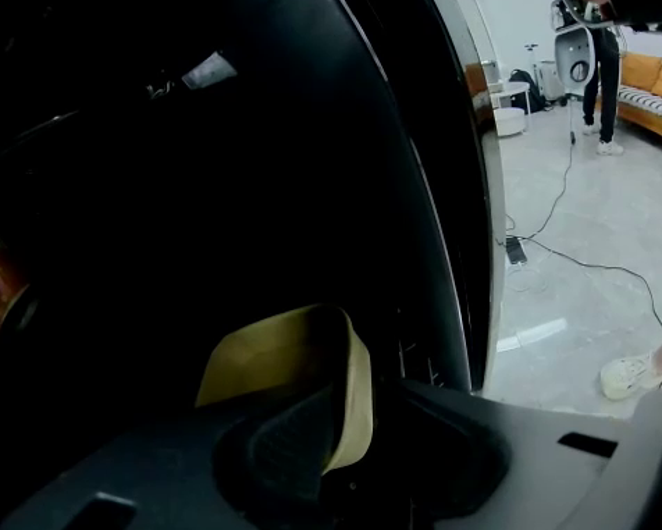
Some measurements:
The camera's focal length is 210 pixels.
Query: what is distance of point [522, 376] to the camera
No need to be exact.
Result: 0.56 m
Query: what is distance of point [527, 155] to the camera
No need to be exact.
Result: 1.27 m
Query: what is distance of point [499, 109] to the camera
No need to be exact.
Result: 1.69 m
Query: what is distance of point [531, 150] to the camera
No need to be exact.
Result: 1.27 m
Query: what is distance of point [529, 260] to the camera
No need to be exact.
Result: 0.81 m
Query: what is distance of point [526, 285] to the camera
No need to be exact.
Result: 0.75 m
